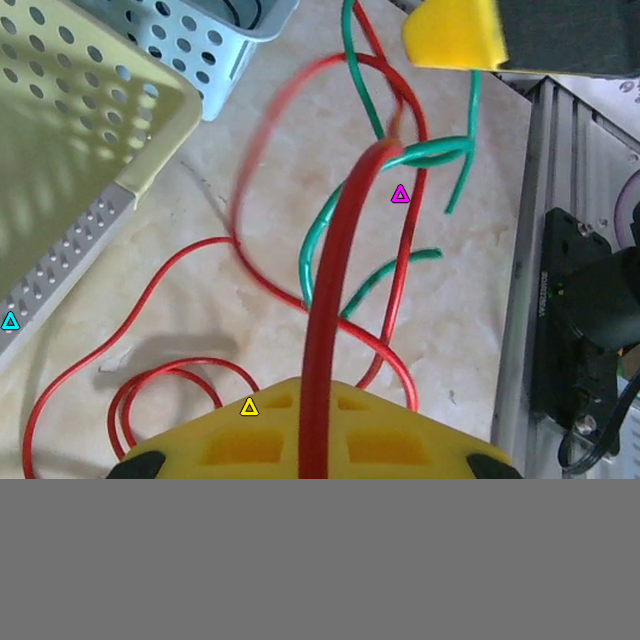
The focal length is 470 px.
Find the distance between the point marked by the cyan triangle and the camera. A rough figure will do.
14 cm
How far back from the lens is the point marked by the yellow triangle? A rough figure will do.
8 cm
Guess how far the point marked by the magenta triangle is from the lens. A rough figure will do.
36 cm
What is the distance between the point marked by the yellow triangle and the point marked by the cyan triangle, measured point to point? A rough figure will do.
10 cm
